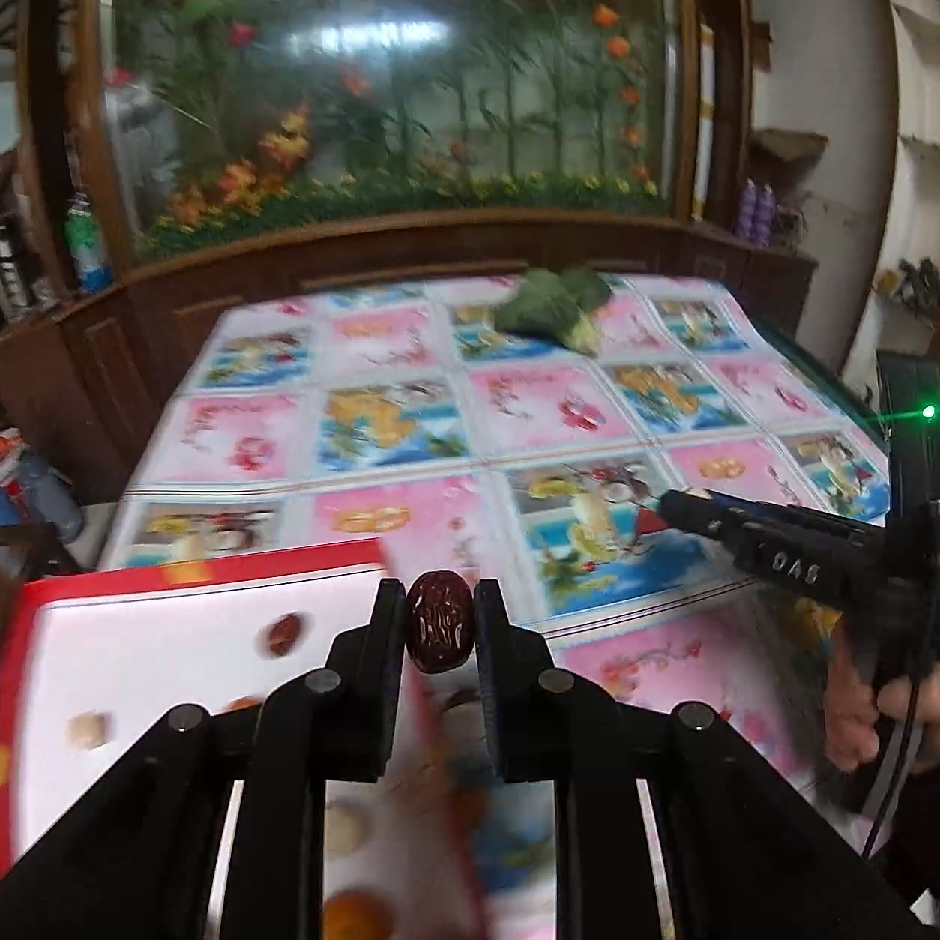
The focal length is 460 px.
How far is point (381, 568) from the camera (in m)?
0.279
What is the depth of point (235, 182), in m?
1.011
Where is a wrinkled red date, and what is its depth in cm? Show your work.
Location: (437, 600)
Opposite edges: (440, 570), (440, 672)
Span in pixels = 672 - 570 = 102 px
Actual span ≈ 2.7 cm
Depth = focal length * actual span / span in pixels = 460 * 2.7 / 102 = 12.2 cm
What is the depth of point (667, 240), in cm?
124.1
